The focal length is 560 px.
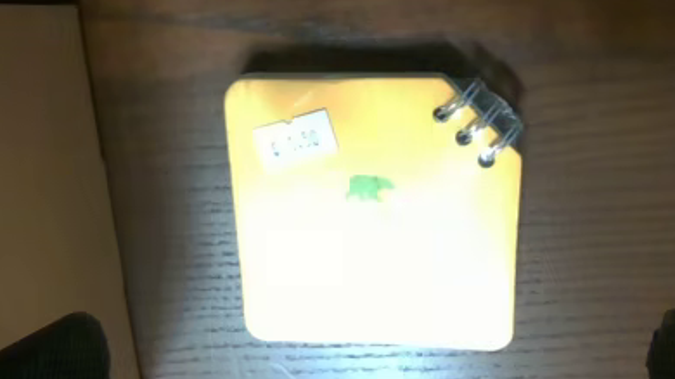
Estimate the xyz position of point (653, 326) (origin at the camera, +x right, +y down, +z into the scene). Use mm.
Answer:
(99, 43, 173)

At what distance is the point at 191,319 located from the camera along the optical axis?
191 millimetres

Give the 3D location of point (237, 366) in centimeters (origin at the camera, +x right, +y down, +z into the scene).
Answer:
(-3.3, 5.9, 19.5)

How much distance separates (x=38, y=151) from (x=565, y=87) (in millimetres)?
140

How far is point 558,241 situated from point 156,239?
0.409ft

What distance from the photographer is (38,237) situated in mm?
145

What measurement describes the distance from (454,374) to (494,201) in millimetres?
67

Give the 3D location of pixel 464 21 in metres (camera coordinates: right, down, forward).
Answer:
(0.035, -0.046, 0.150)

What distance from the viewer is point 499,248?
6.14 inches

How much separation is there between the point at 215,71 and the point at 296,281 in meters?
0.065

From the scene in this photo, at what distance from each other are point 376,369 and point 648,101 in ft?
0.388

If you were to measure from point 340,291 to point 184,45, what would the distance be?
8.4 centimetres

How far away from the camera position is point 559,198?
0.163 m

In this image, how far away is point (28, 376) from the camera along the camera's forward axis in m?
0.080

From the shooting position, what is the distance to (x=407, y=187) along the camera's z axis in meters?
0.154

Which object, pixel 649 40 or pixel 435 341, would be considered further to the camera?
pixel 435 341

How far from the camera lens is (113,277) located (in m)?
0.182

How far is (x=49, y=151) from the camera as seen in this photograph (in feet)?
0.489

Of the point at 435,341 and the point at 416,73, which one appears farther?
the point at 435,341

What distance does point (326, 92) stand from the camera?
0.487ft
